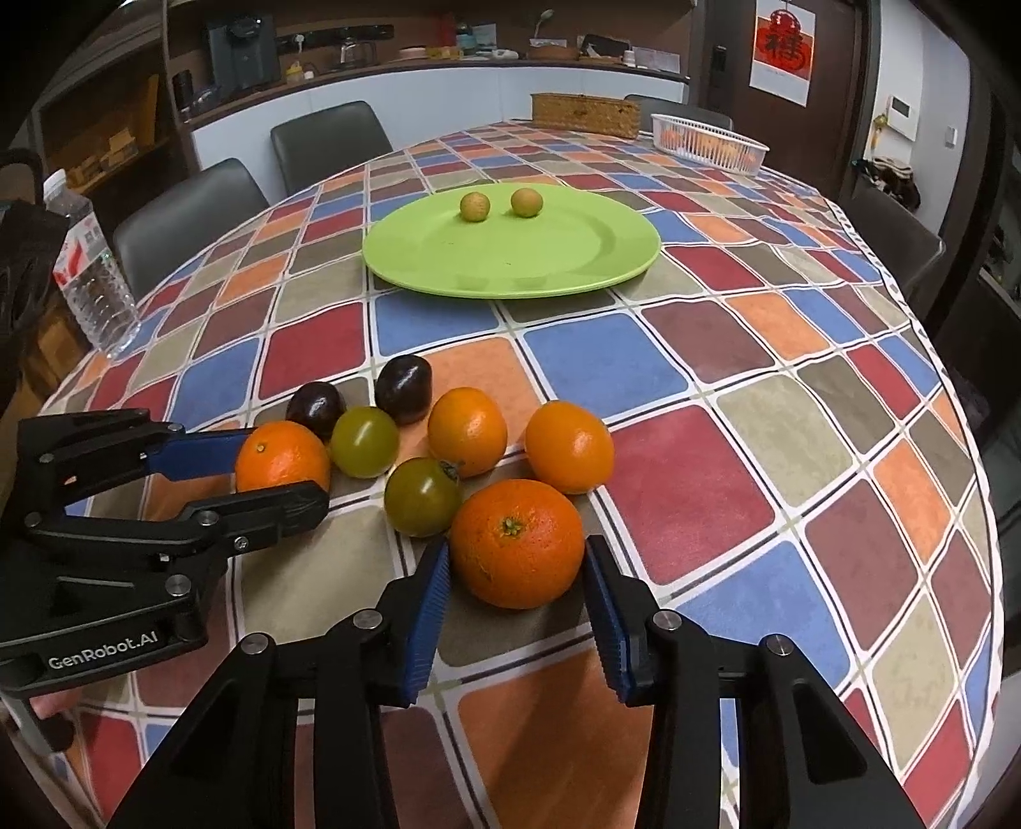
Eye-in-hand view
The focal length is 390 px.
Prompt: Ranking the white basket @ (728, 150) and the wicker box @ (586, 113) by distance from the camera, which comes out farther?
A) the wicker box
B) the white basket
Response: A) the wicker box

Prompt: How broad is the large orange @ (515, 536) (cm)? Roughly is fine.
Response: 4 cm.

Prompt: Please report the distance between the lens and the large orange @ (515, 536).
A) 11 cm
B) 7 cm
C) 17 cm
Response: A) 11 cm

